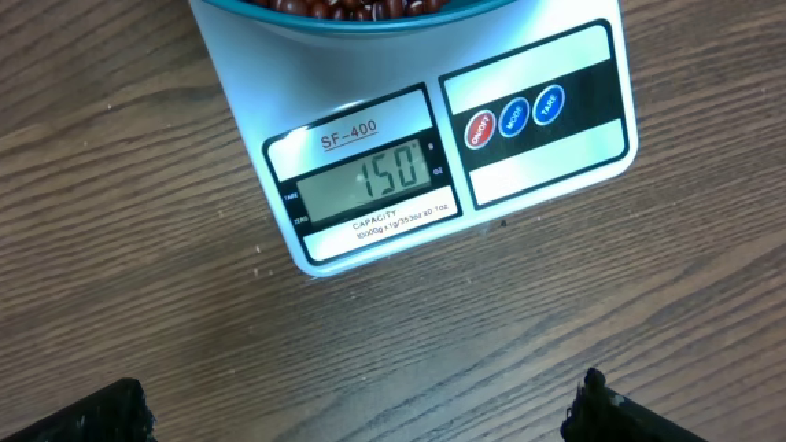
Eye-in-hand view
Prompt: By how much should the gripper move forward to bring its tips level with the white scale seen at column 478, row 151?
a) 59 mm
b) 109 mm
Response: b)

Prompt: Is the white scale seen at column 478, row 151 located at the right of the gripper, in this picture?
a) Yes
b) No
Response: a)

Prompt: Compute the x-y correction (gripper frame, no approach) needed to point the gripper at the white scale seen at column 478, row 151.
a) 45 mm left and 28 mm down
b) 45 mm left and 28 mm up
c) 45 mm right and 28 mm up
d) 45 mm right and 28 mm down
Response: c)

